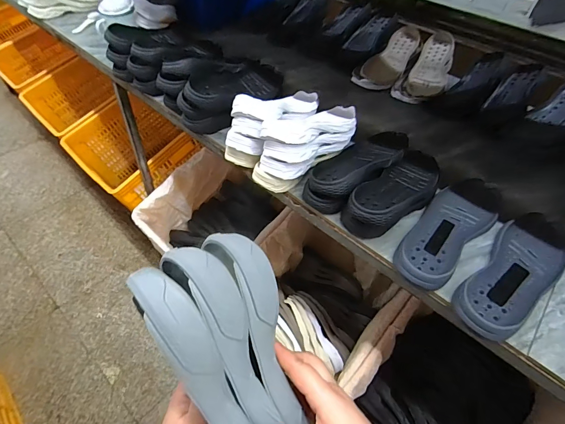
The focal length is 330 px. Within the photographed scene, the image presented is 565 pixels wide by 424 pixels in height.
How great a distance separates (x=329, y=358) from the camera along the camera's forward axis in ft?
3.547

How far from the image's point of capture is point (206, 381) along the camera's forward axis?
0.250 metres

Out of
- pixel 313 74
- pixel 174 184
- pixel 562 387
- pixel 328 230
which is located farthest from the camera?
pixel 174 184

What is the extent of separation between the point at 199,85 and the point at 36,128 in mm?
2224

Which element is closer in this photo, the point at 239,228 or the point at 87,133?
the point at 239,228

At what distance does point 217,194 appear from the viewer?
1.508 m

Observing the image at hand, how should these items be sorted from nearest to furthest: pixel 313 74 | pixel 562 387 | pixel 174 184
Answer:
pixel 562 387
pixel 313 74
pixel 174 184

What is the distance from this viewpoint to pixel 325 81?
1.072m

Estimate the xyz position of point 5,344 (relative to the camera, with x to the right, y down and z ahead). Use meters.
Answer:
(-1.129, 0.538, 1.362)

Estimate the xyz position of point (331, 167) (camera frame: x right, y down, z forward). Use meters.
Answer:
(0.101, -0.093, 0.693)

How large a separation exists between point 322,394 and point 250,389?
0.197 feet

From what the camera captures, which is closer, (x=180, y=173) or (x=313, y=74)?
(x=313, y=74)

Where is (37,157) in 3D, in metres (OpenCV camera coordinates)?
(-1.513, -0.336, 2.065)

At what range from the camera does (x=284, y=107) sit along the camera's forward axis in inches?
27.75

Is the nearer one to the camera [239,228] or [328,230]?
[328,230]

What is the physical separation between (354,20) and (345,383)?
3.722 feet

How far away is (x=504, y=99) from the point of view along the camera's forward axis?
2.914 ft

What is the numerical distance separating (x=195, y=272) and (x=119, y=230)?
1.682 meters

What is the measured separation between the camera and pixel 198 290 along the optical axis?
10.06 inches

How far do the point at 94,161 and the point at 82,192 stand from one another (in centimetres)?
35.2

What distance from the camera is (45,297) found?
1490 mm

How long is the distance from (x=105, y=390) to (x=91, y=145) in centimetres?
108.8

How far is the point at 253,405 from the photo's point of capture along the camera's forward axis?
0.272m
